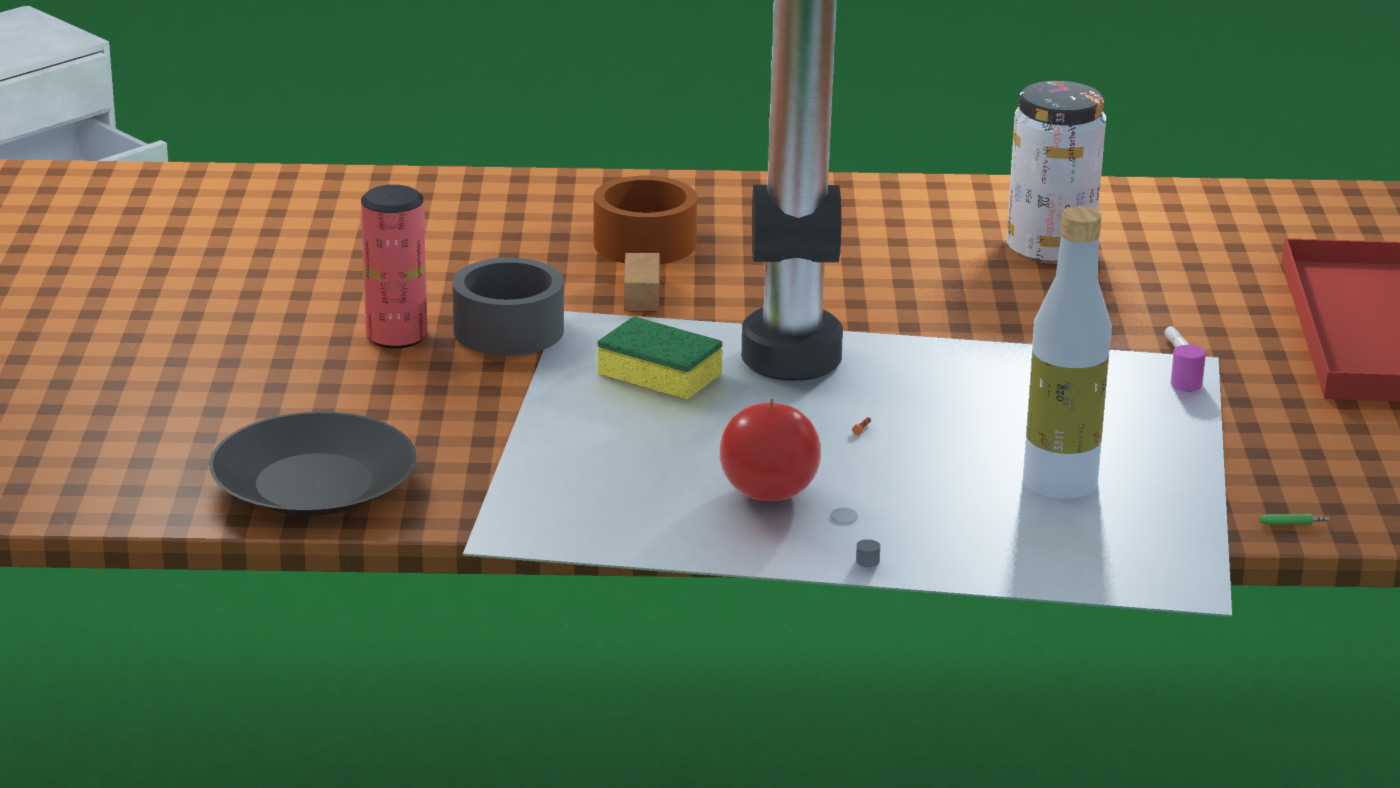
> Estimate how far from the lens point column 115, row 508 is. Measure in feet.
7.6
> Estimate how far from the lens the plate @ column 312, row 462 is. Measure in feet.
7.8
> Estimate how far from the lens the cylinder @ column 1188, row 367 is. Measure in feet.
8.3
